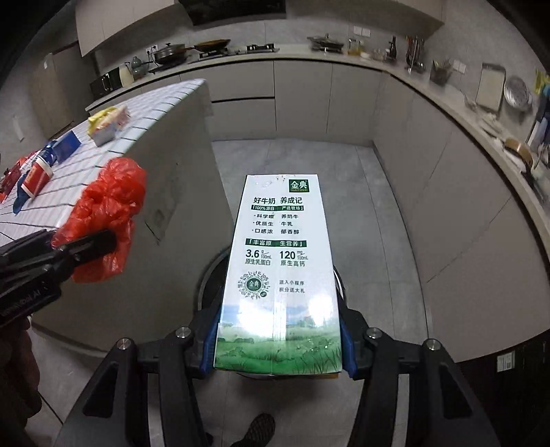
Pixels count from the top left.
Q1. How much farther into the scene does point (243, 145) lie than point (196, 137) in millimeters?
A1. 1178

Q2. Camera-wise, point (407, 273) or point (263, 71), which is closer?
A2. point (407, 273)

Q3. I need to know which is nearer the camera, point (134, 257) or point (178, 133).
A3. point (134, 257)

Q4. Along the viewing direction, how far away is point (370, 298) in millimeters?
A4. 945

